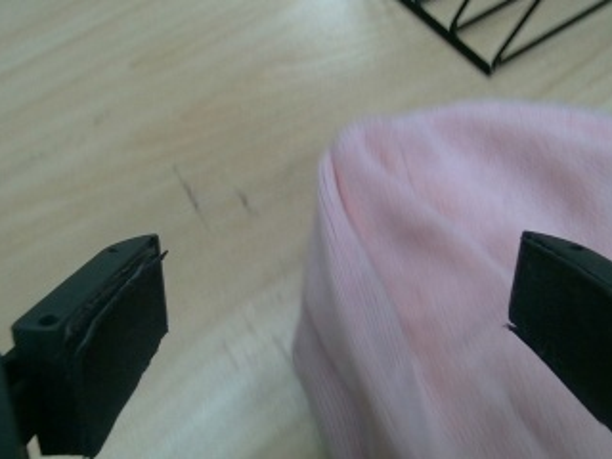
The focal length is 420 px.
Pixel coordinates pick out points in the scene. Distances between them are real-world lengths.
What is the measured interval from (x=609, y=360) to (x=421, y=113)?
164 millimetres

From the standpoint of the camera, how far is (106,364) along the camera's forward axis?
2.76 inches

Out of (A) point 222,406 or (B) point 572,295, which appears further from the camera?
(A) point 222,406

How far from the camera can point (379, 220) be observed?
0.624 feet

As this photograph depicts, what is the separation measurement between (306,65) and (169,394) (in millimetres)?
183

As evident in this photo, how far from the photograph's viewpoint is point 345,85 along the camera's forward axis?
0.744ft

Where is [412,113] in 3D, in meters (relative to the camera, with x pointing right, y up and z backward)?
(0.054, 0.059, -0.214)

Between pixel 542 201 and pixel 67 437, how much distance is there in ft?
0.643

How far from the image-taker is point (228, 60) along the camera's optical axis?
0.242 m

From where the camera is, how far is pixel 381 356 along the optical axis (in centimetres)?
16.5

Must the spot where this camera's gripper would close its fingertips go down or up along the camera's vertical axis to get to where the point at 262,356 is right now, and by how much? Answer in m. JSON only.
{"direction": "down", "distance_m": 0.044}

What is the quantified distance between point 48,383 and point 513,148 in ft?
0.680

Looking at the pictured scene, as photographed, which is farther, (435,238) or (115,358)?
(435,238)

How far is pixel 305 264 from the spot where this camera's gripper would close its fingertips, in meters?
0.071

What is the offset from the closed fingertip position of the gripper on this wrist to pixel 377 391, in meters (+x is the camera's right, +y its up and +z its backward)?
(0.021, -0.055, -0.046)

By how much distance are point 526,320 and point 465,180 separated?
0.377 feet

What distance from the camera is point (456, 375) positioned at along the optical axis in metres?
0.160

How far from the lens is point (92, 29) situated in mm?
264

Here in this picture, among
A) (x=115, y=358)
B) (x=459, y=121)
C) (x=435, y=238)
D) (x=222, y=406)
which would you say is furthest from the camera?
(x=459, y=121)

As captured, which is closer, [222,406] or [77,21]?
[222,406]

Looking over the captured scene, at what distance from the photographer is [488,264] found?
0.584 feet

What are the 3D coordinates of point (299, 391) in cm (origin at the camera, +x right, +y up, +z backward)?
(-0.3, -6.3, -16.2)

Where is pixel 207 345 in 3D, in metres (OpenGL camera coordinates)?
(-0.041, -0.048, -0.171)

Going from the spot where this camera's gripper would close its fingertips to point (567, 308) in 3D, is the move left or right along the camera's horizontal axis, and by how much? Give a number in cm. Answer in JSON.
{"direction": "right", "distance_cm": 4.4}

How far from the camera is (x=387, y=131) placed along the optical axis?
0.211 metres

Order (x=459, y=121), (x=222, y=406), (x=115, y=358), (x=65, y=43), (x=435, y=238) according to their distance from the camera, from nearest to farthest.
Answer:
(x=115, y=358) → (x=222, y=406) → (x=435, y=238) → (x=459, y=121) → (x=65, y=43)

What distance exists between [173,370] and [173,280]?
0.039 m
